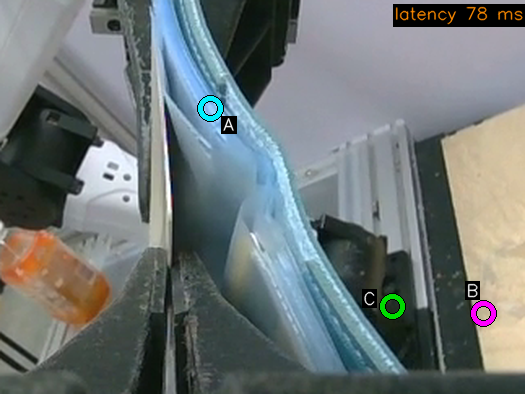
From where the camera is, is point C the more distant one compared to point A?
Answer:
Yes.
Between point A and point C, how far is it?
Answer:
0.509 meters.
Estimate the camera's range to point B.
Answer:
0.584 meters.
